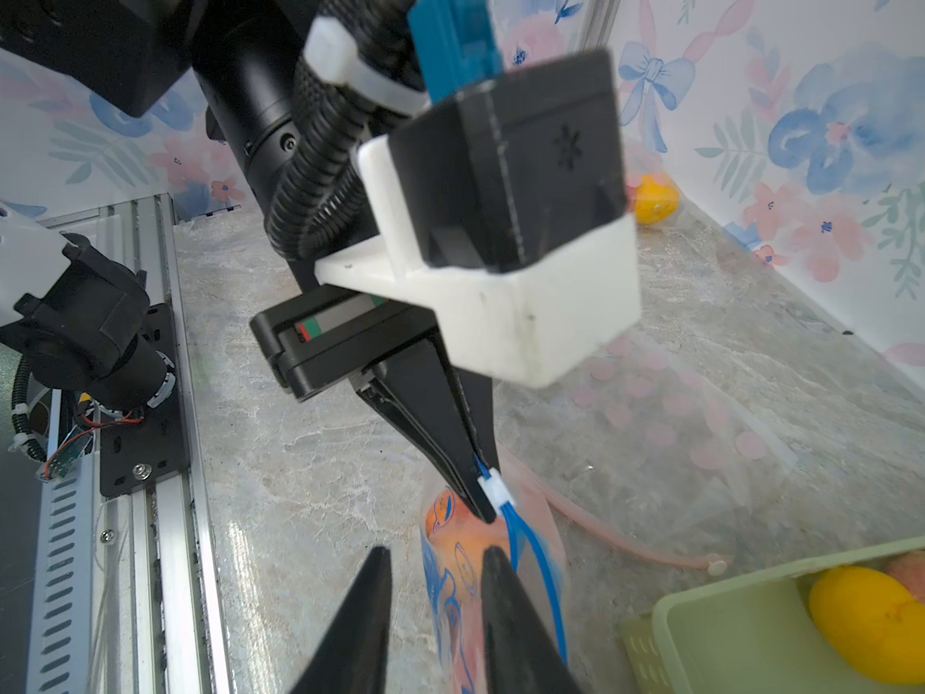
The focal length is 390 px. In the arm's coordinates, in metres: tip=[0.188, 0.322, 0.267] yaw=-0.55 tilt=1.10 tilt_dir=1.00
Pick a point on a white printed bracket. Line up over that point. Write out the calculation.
White printed bracket: at (516, 318)
Spot straight below the gripper: (425, 630)
Gap right in the image ≈ 0.008 m
Gap up in the image ≈ 0.023 m
Image right, in the arm's axes = (cos(yaw), sin(yaw)) = (cos(-0.55), sin(-0.55)) = (0.853, -0.523)
Image up, in the arm's axes = (-sin(yaw), cos(yaw)) = (0.523, 0.853)
Move = gap right · image right + gap up · image up = 0.008 · (0.853, -0.523) + 0.023 · (0.523, 0.853) = (0.019, 0.015) m
Goal = tip + move = (0.188, 0.322) + (0.019, 0.015) = (0.207, 0.337) m
Distance to move = √(0.019² + 0.015²) = 0.024 m
Lined up already (within 0.02 m)? 0.024 ≥ 0.02, so no
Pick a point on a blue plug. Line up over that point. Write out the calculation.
Blue plug: at (456, 43)
Spot straight below the gripper: (425, 630)
Gap right in the image ≈ -0.003 m
Gap up in the image ≈ 0.052 m
Image right, in the arm's axes = (cos(yaw), sin(yaw)) = (cos(-0.55), sin(-0.55)) = (0.853, -0.523)
Image up, in the arm's axes = (-sin(yaw), cos(yaw)) = (0.523, 0.853)
Move = gap right · image right + gap up · image up = -0.003 · (0.853, -0.523) + 0.052 · (0.523, 0.853) = (0.025, 0.046) m
Goal = tip + move = (0.188, 0.322) + (0.025, 0.046) = (0.213, 0.368) m
Distance to move = √(0.025² + 0.046²) = 0.052 m
Lined up already (within 0.02 m)? 0.052 ≥ 0.02, so no
